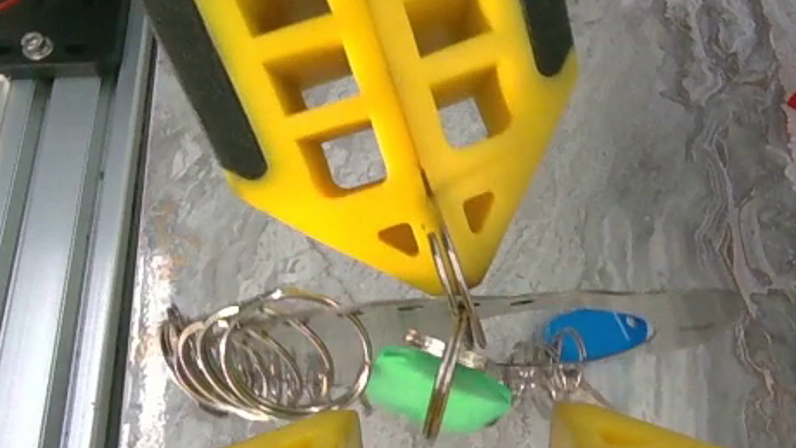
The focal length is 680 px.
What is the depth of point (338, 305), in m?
0.275
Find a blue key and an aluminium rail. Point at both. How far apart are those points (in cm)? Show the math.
Blue key: at (599, 332), depth ≈ 27.5 cm
Aluminium rail: at (16, 288), depth ≈ 27.4 cm
Offset across the image ≈ 23.9 cm
Depth offset = 27.5 − 27.4 = 0.1 cm
Distance = √(offset across the image² + depth offset²) = √(23.9² + 0.1²) = 23.9 cm
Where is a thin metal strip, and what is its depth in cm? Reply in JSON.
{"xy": [674, 313], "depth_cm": 29.1}
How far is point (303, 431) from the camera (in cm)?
8.3
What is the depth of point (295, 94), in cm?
9.6
